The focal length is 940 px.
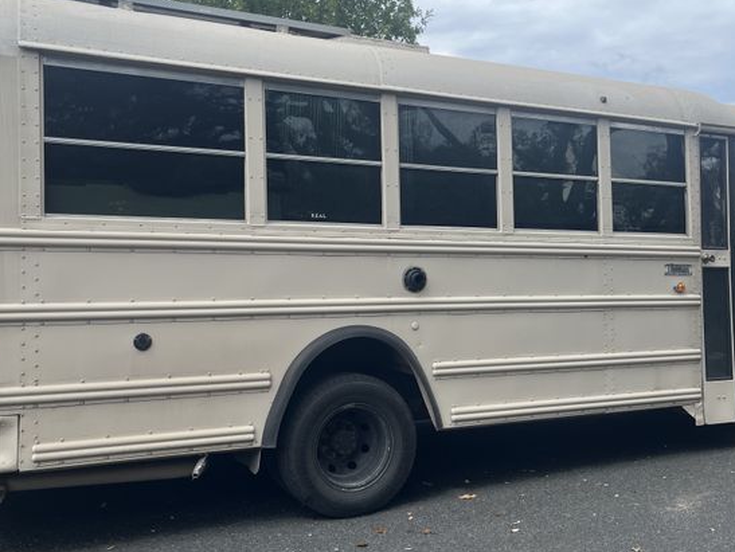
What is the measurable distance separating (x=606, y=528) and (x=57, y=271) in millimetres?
3159

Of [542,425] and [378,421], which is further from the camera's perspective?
[542,425]

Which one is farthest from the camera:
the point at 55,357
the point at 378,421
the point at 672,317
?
the point at 672,317

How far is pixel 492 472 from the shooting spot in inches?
254

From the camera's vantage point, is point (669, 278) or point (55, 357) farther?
point (669, 278)

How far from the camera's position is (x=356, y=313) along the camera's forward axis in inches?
212

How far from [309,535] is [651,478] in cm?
244

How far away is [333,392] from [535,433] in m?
3.07

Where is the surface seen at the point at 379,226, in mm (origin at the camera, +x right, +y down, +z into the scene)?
(72, -291, 5510)

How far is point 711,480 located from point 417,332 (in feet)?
7.49

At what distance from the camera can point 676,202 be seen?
674 centimetres

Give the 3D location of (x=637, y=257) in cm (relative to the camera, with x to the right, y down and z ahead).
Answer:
(189, -13, 646)

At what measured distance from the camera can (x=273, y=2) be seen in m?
16.1

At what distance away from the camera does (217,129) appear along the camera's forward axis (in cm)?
510

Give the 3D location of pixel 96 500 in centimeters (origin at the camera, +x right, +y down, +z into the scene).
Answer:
(-163, 135, 580)

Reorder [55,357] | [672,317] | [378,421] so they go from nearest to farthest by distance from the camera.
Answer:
[55,357], [378,421], [672,317]

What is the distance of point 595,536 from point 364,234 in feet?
6.89

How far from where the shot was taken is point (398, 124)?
5600 millimetres

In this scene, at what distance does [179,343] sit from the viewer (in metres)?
4.93

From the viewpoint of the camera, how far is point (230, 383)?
5012 mm

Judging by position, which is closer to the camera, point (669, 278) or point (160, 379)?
point (160, 379)

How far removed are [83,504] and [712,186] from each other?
4.93 meters

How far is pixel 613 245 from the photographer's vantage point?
251 inches
